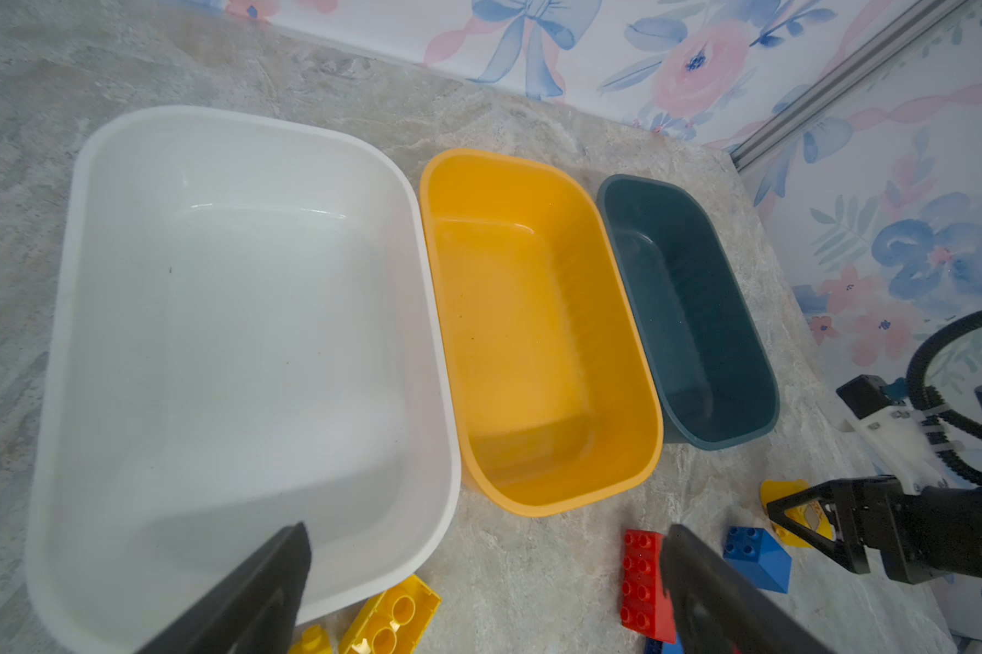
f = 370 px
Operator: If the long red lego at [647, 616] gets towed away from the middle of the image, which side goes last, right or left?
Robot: left
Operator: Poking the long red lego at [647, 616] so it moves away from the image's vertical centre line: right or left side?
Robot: left
